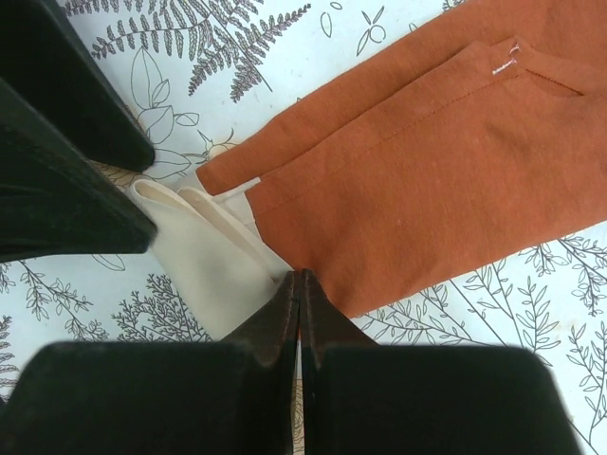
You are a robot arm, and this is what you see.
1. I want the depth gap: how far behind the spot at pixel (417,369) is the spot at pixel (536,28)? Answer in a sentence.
Compared with the spot at pixel (417,369), the spot at pixel (536,28) is farther from the lens by 4in.
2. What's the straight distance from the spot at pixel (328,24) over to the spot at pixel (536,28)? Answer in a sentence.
Going straight from the spot at pixel (328,24) to the spot at pixel (536,28) covers 3in.
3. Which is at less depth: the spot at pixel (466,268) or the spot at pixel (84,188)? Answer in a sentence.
Between the spot at pixel (466,268) and the spot at pixel (84,188), the lens is nearest to the spot at pixel (84,188).
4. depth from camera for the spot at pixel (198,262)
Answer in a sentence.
The spot at pixel (198,262) has a depth from the camera of 6in.
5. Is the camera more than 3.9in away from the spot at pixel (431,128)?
Yes.
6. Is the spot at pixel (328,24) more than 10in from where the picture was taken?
No.
